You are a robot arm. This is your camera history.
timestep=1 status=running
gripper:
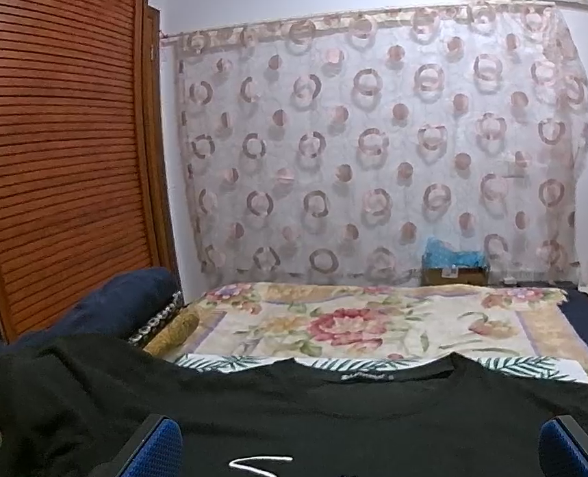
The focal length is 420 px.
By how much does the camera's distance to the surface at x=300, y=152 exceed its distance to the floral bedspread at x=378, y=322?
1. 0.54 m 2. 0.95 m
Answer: 2
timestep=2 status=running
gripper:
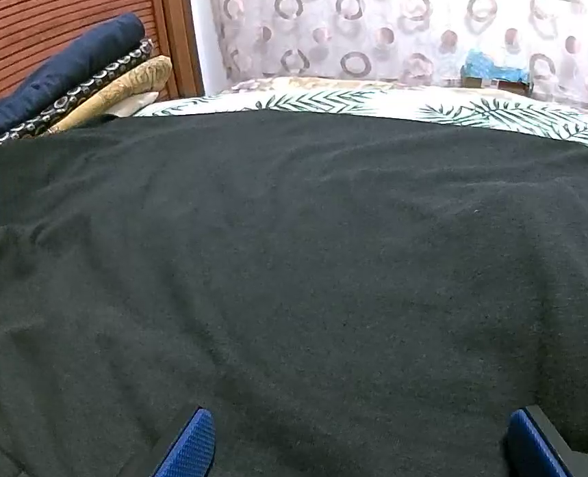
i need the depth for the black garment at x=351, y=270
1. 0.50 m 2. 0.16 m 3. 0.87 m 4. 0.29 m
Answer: 2
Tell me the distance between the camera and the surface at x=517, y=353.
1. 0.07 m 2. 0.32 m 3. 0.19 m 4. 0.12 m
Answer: 4
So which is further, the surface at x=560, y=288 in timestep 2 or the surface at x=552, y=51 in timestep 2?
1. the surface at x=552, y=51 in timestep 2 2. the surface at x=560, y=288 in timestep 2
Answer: 1
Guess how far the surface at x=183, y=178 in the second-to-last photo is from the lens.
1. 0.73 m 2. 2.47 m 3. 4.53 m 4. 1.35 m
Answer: 2
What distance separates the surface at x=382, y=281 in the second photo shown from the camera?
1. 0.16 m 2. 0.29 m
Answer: 1
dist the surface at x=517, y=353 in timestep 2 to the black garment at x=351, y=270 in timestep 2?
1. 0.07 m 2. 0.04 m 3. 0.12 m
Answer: 1
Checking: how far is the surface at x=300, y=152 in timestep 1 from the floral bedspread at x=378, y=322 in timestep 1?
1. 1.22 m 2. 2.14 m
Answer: 1
